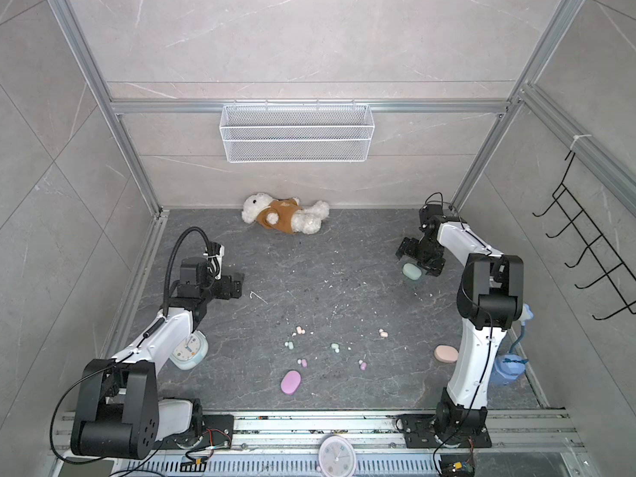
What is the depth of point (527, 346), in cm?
92.0
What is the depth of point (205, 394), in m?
0.809
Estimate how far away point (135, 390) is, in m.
0.426
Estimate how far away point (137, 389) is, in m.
0.426
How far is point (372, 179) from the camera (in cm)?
117.0
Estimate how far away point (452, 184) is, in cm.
120.1
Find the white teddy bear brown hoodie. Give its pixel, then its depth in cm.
(286, 214), 109.2 cm
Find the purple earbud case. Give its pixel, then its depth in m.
(291, 381), 0.808 m
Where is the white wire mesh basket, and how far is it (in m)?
(263, 137), 0.958 m
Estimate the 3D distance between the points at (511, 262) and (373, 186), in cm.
66.9
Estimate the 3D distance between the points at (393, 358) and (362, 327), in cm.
11.6
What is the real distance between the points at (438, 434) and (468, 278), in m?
0.401
